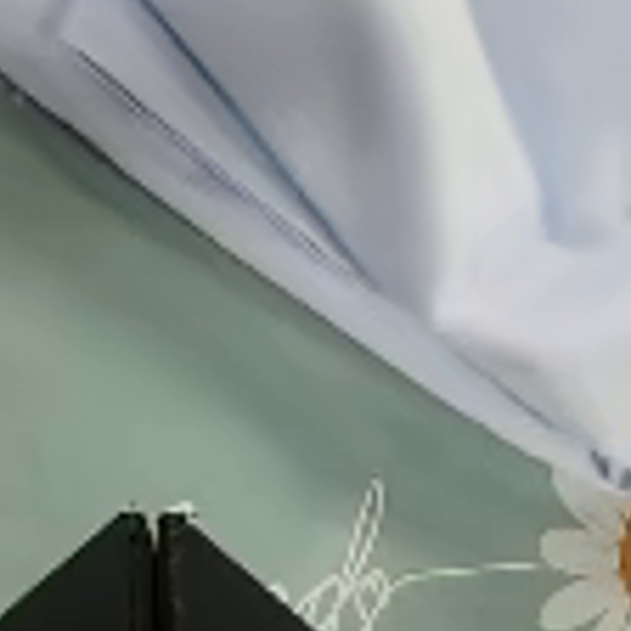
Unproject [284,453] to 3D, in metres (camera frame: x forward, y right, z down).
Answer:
(0.341, -0.008, 0.035)

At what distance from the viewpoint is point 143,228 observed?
1.029ft

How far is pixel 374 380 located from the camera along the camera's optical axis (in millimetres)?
363

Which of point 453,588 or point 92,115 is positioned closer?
point 92,115

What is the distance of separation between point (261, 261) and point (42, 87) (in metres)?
0.069

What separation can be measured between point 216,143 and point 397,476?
4.60 inches

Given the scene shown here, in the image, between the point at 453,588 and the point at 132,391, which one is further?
the point at 453,588

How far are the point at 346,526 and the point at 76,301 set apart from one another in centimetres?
10.0

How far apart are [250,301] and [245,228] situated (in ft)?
0.082

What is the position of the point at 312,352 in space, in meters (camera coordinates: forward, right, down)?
(0.348, -0.001, 0.009)

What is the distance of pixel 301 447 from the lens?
345mm

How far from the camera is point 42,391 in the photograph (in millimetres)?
294

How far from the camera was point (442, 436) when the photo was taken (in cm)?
38.0

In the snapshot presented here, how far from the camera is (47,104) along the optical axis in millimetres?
294

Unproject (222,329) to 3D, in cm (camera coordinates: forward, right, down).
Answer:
(32.9, -2.3, 0.3)

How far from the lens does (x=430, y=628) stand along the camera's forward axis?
0.375 m

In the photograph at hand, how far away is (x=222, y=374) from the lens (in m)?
0.328

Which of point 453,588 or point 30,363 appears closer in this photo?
point 30,363

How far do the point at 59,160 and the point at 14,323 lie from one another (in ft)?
0.126

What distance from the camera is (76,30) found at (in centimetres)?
28.0

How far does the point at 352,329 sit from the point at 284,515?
0.164 feet
